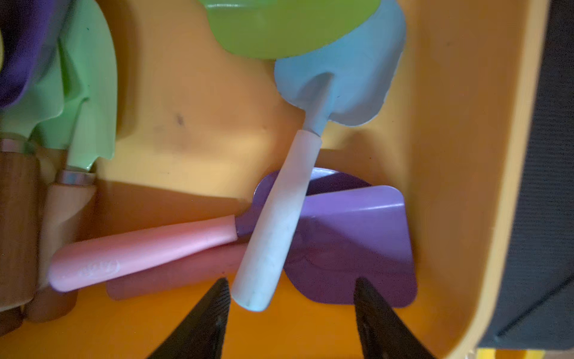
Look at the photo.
Input: Within 17 millimeters, is the end effector aimed at the purple shovel near [347, 237]? True or false?
Output: False
Input: How far into the scene is the green blade near [280, 27], counting from the camera? In millimetres, please. Reply in plain English.
Output: Looks like 121 millimeters.
Input: need to line up on the yellow storage box near [450, 156], how much each way
In millimetres, please. Reply in plain English.
Output: Move 84 millimeters right and 48 millimeters up.
Input: camera image wise should i go up or down to be aiming at the green blade near [280, 27]
Reply in plain English.
Output: Looks like up.
Input: 90 millimeters forward along the gripper axis — would that still leave it short of the purple shovel near [347, 237]? True or false?
Output: False
Input: Distance the end effector must still advance to draw even with the yellow storage box near [450, 156]? In millimetres, please. Reply in plain English.
Output: Close to 36 millimeters.
